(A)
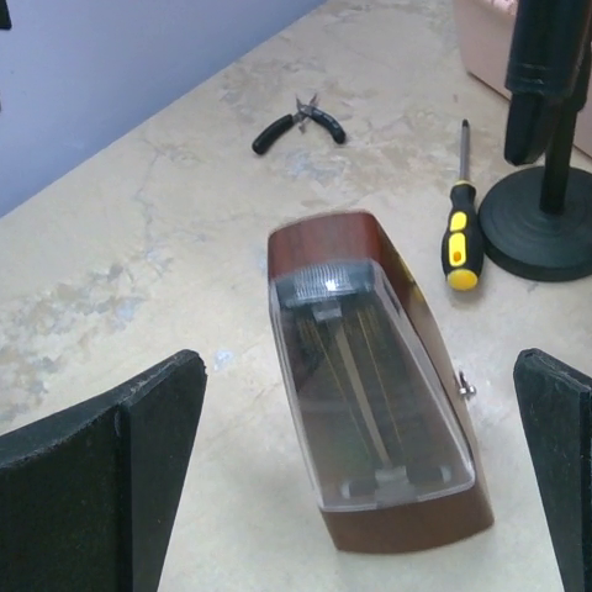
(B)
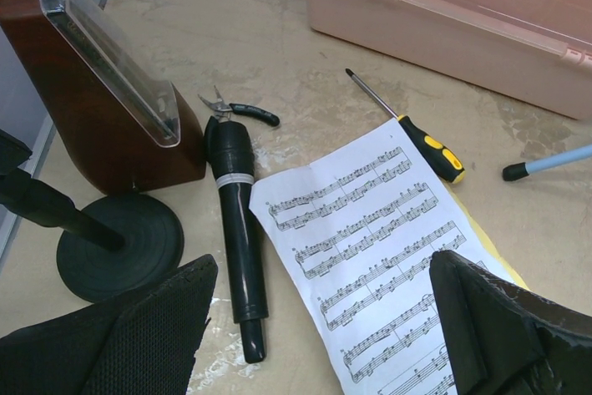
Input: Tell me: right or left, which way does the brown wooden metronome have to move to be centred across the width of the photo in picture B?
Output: right
